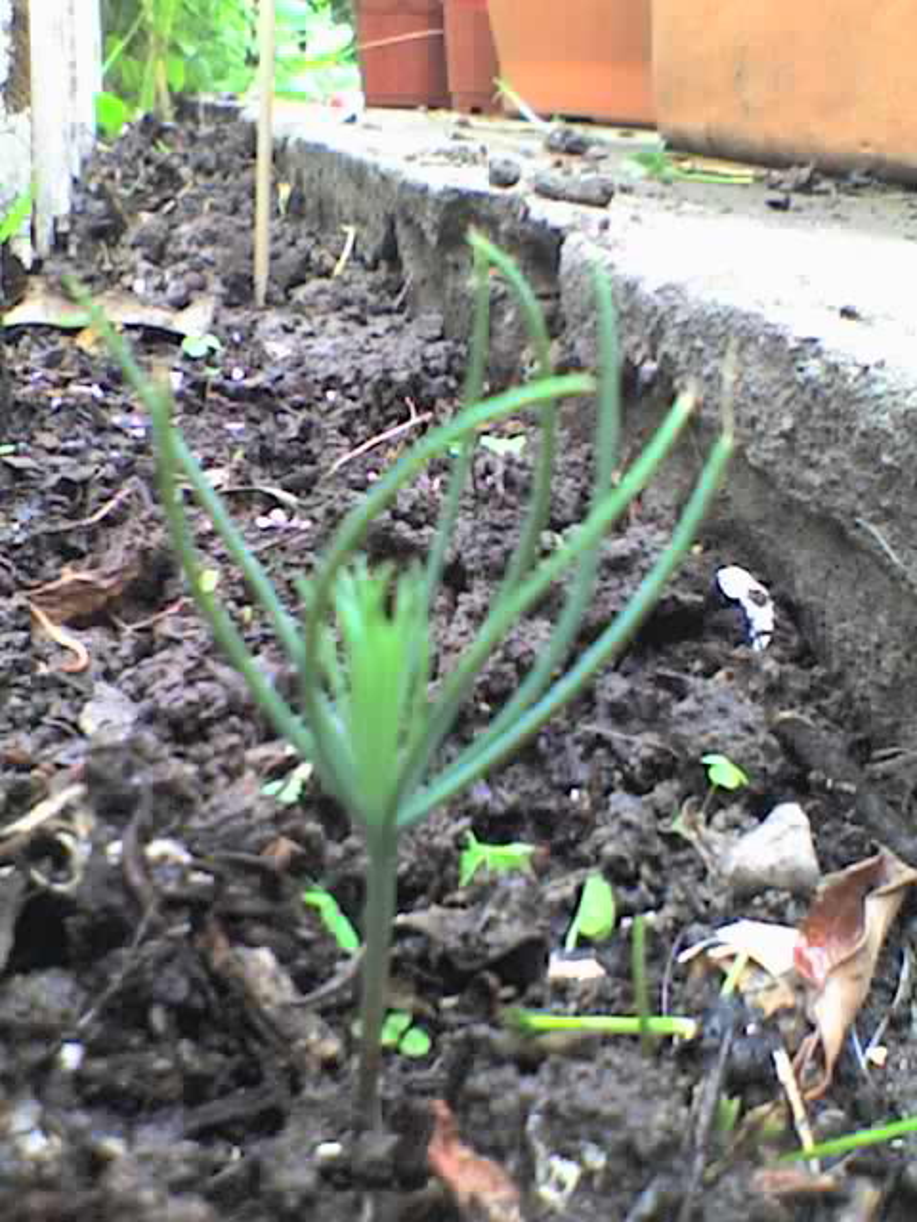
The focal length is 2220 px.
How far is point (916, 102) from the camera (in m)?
0.40
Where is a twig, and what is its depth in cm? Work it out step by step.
Location: (383, 438)
Opposite edges: (329, 470), (432, 413)
Size in pixels = √((432 - 329)² + (470 - 413)²) = 118 px
Real size ≈ 1.8 cm
Depth = focal length · real size / size in pixels = 2220 · 1.8 / 118 = 33.9 cm
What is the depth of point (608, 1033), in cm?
20.3
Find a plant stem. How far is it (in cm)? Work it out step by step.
Location: (377, 969)
Opposite edges: (365, 1125), (384, 831)
Size in pixels = √((384 - 365)² + (1125 - 831)²) = 295 px
Real size ≈ 2.4 cm
Depth = focal length · real size / size in pixels = 2220 · 2.4 / 295 = 18.1 cm
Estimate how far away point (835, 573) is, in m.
0.26
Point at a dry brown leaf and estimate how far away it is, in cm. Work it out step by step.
Location: (81, 600)
Opposite edges: (46, 634), (130, 550)
Size in pixels = √((130 - 46)² + (634 - 550)²) = 119 px
Real size ≈ 1.4 cm
Depth = focal length · real size / size in pixels = 2220 · 1.4 / 119 = 26.1 cm
